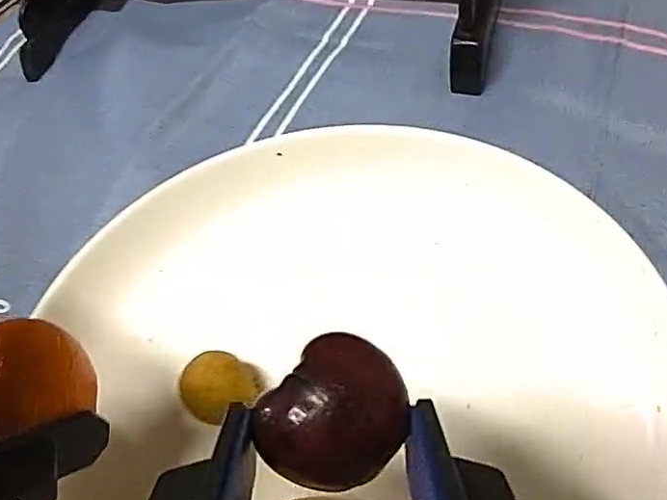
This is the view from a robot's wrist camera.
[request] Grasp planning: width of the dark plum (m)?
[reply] 0.031
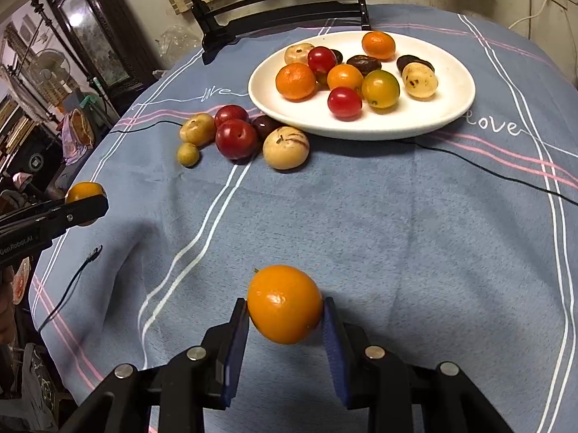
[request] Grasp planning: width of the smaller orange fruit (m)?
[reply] 0.036
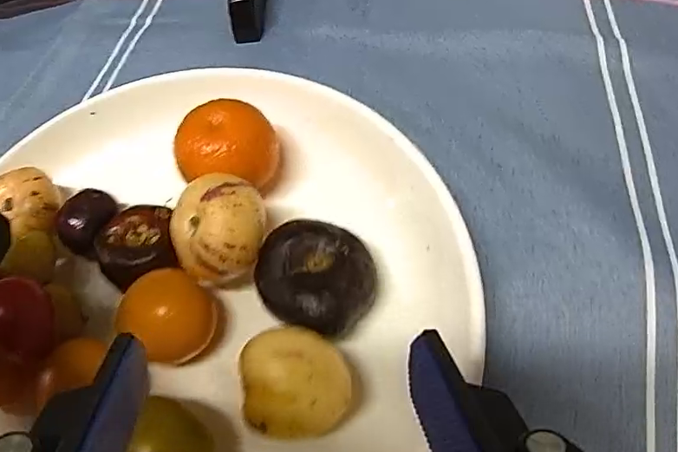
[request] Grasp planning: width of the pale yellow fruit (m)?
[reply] 0.037
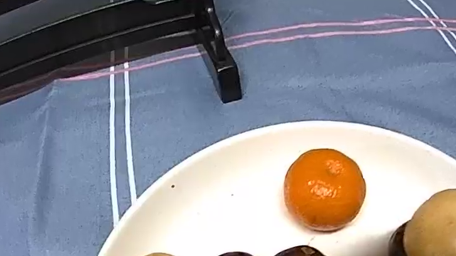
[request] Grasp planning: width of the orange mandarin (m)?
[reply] 0.045
